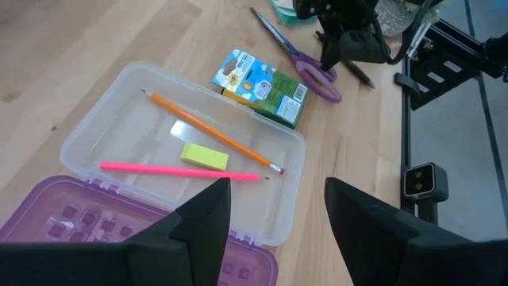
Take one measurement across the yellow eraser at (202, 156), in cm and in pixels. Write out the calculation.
Physical span ≈ 4.9 cm
Opposite edges: (182, 150), (226, 163)
Span in pixels = √((226 − 182)² + (163 − 150)²) = 46 px
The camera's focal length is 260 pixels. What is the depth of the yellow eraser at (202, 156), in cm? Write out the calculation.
Depth = focal length × physical span ÷ span in pixels = 260 × 4.9 ÷ 46 = 27.7 cm
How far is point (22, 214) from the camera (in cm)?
19.7
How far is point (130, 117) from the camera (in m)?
0.278
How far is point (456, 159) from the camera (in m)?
1.762
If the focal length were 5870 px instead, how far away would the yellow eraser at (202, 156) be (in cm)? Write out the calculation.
Depth = focal length × physical span ÷ span in pixels = 5870 × 4.9 ÷ 46 = 625.3 cm
